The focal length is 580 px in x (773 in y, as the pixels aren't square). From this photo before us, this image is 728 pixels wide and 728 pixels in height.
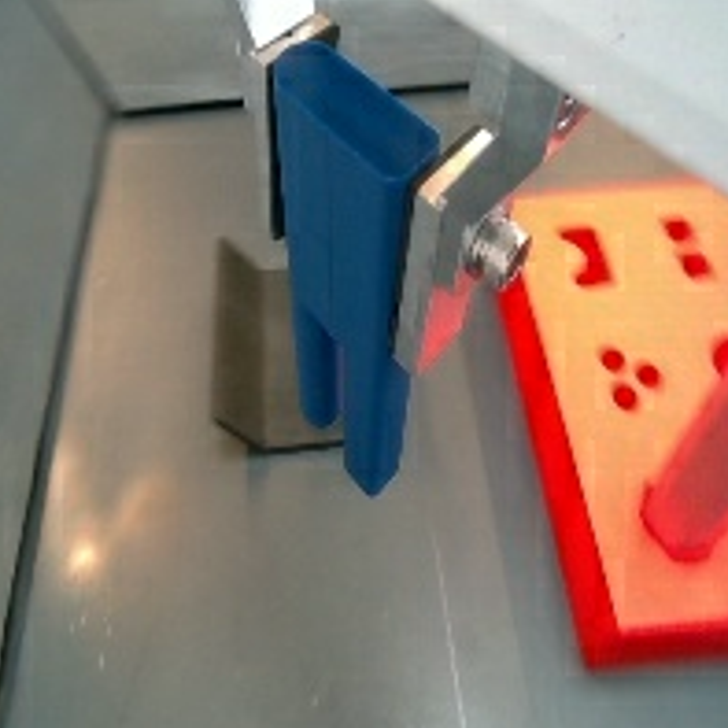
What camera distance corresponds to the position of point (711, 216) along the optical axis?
1.345 ft

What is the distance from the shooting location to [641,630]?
0.279 meters

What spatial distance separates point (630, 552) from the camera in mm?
295

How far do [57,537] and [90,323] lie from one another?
0.432 feet

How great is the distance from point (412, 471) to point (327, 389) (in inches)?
7.55

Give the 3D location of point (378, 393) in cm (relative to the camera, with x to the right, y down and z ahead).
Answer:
(0.4, 0.6, 14.9)

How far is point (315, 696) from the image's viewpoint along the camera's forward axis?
11.97 inches

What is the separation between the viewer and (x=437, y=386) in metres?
0.401

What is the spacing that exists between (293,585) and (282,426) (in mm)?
79

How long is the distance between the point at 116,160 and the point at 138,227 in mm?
75

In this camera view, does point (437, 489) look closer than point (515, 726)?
No

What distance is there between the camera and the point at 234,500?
356 millimetres

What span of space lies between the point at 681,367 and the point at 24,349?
1.371 ft

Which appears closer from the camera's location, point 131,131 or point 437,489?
point 437,489

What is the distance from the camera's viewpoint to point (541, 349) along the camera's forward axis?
14.14 inches

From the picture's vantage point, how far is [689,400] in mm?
338

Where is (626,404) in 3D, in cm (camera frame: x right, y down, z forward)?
(15.1, 1.8, 34.6)

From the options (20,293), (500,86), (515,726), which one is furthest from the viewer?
(20,293)

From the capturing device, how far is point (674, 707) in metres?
0.309

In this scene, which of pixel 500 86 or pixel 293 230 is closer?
pixel 500 86

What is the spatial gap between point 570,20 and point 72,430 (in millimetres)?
383

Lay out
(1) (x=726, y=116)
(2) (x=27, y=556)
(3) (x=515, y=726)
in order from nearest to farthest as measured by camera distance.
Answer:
(1) (x=726, y=116)
(3) (x=515, y=726)
(2) (x=27, y=556)

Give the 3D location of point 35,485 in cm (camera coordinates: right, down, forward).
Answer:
(-21.3, 5.9, 35.6)
